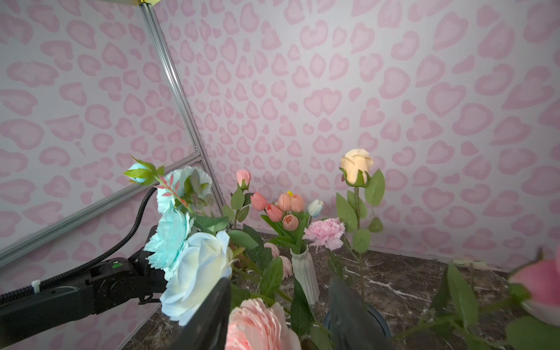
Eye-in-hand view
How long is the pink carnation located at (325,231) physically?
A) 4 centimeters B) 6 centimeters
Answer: B)
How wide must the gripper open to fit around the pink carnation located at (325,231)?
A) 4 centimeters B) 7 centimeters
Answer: A)
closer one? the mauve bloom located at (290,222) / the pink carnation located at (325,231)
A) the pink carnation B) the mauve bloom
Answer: A)
